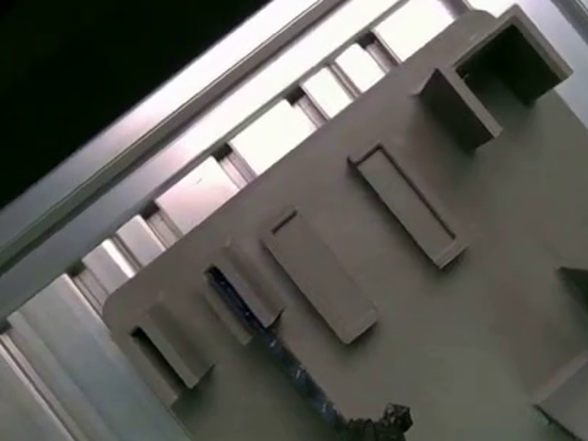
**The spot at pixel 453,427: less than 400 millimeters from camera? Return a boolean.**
true

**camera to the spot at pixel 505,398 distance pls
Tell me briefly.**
That's 232 millimeters.

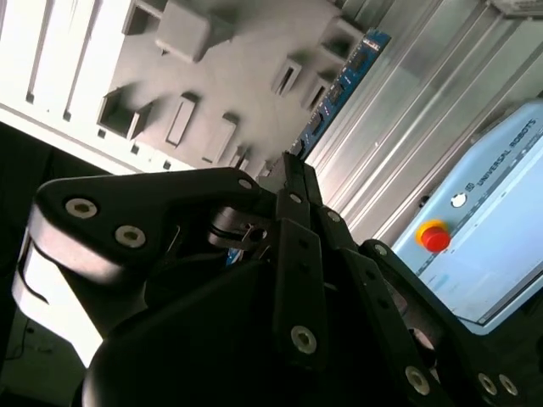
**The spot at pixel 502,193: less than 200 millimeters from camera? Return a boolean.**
false

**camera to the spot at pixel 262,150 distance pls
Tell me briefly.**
That's 382 millimeters.

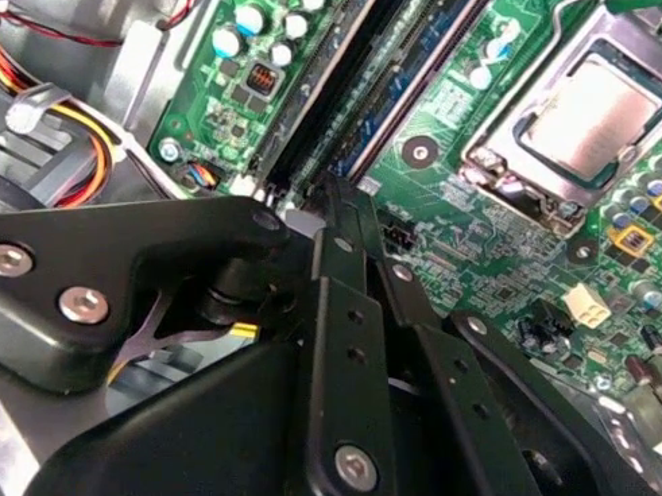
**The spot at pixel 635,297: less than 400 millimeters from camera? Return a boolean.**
true

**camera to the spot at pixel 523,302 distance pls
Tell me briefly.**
That's 217 millimeters.

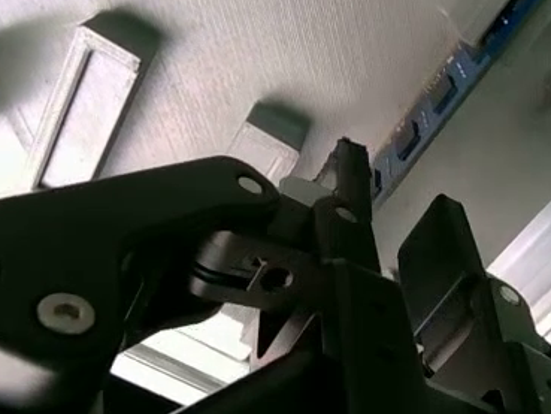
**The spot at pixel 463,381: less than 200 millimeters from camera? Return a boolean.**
true

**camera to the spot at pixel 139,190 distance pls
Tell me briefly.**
That's 101 millimeters.

